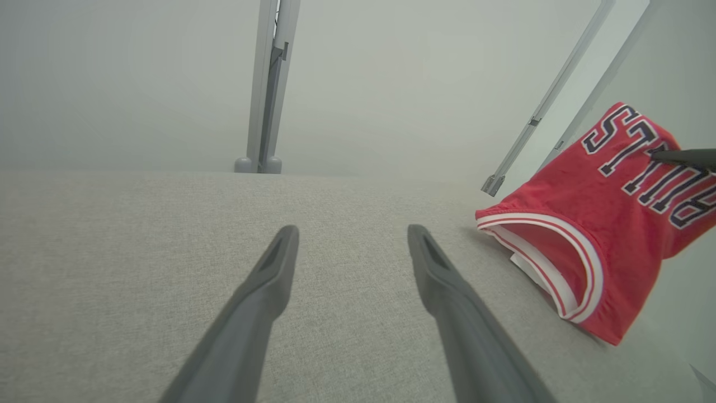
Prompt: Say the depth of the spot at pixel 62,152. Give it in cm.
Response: The spot at pixel 62,152 sits about 47.4 centimetres away.

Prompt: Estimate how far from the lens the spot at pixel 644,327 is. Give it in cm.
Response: Roughly 35.5 centimetres from the viewpoint.

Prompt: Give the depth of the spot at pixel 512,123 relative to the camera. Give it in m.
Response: Looks like 1.030 metres.

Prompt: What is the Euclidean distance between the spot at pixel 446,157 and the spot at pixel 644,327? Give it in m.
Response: 0.733 metres or so.

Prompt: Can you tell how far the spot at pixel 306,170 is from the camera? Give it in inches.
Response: Roughly 30.0 inches from the viewpoint.

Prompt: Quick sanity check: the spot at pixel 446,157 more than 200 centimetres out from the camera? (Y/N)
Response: N

